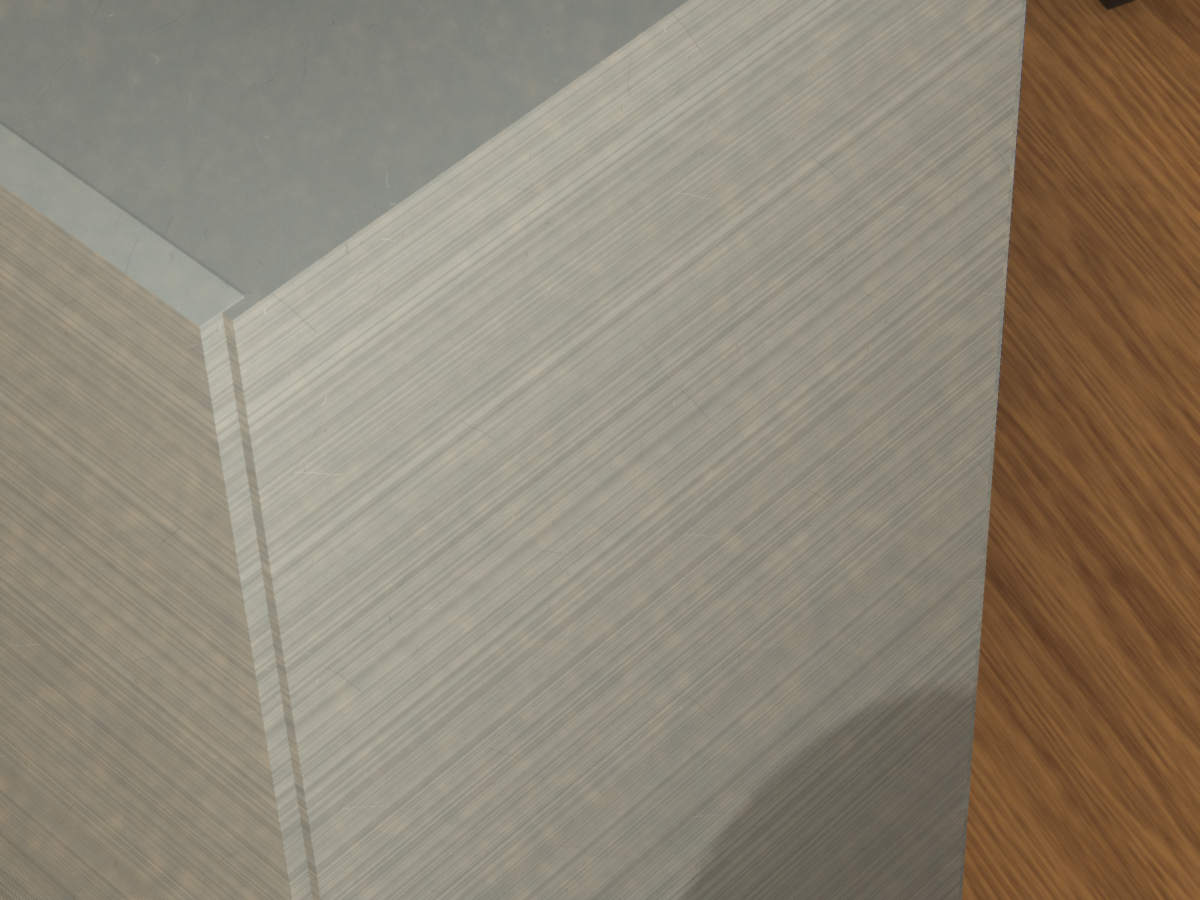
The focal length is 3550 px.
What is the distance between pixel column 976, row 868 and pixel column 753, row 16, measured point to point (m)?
1.46 m

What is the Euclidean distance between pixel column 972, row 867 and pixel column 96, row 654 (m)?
~1.40 m

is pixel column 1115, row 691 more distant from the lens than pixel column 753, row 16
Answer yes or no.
yes

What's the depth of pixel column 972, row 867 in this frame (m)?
It's roughly 2.28 m from the lens.

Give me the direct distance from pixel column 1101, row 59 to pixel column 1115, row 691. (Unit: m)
That's roughly 0.65 m.

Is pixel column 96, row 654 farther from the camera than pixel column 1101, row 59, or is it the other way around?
Probably pixel column 1101, row 59.

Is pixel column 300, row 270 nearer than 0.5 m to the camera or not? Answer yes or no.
no

